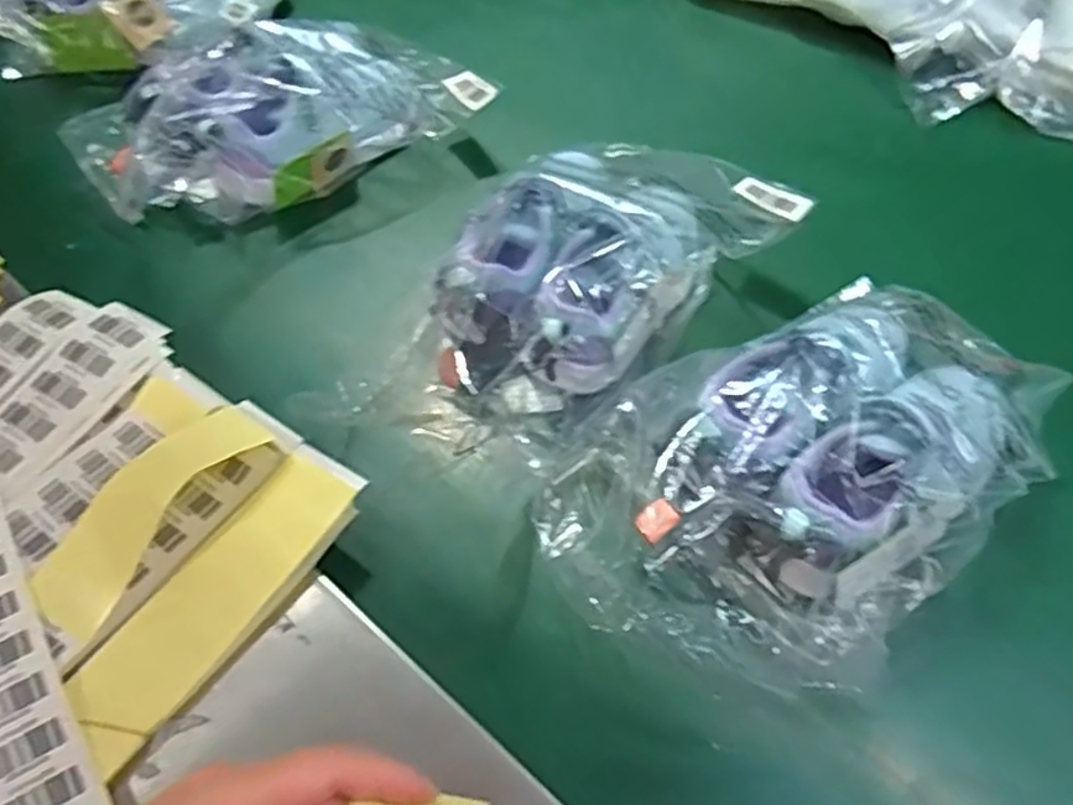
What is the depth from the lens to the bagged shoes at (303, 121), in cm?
65.9
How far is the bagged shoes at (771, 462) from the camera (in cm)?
47.5
